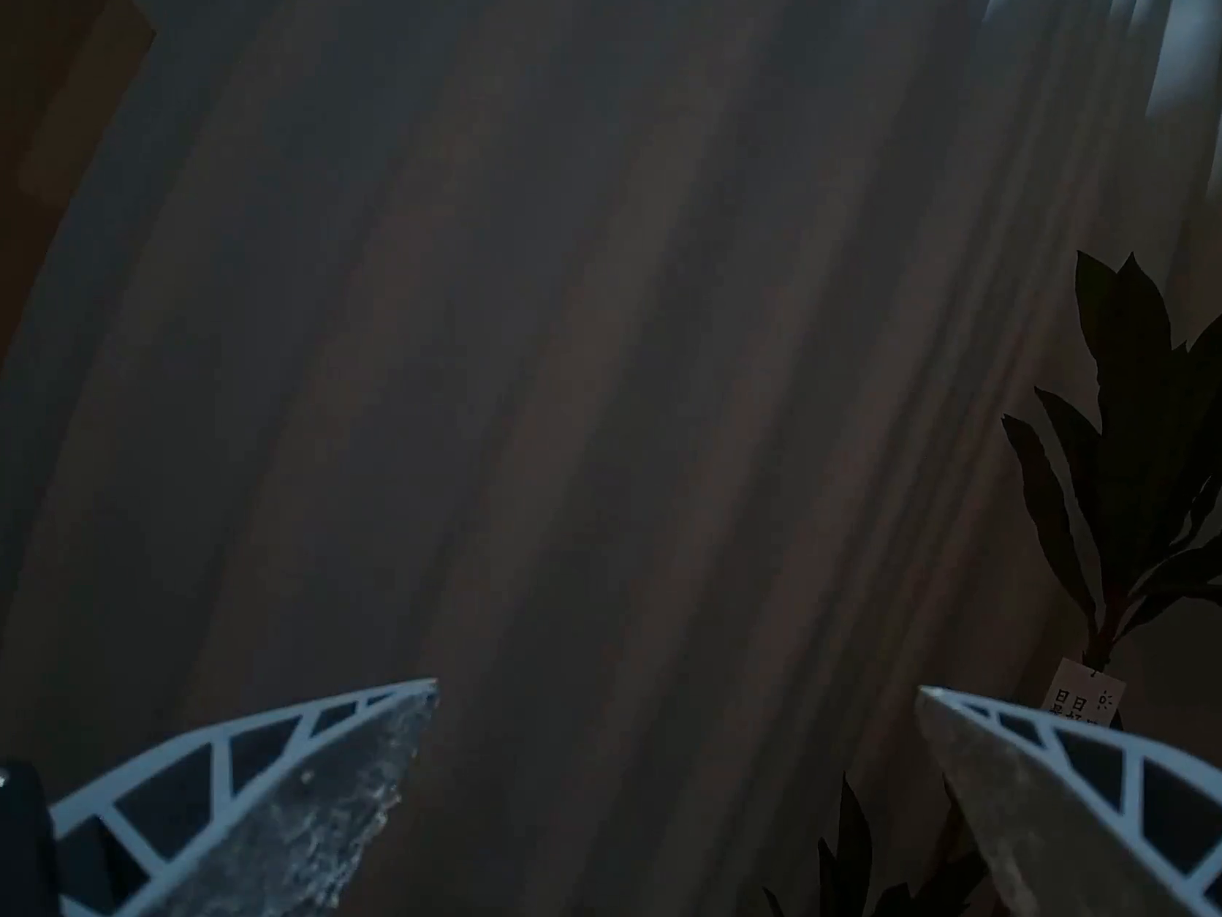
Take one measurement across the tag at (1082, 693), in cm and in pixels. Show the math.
Physical span ≈ 8.2 cm
Endpoints: (1051, 682), (1118, 707)
Span in the image = √((1118 - 1051)² + (707 - 682)²) = 72 px
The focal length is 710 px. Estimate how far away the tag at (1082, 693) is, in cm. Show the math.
Depth = focal length × physical span / span in the image = 710 × 8.2 / 72 = 80.9 cm
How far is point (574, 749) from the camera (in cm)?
86.1
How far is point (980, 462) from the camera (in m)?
1.04
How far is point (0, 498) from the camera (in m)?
0.67
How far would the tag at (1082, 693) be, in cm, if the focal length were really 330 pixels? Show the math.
Depth = focal length × physical span / span in the image = 330 × 8.2 / 72 = 37.6 cm
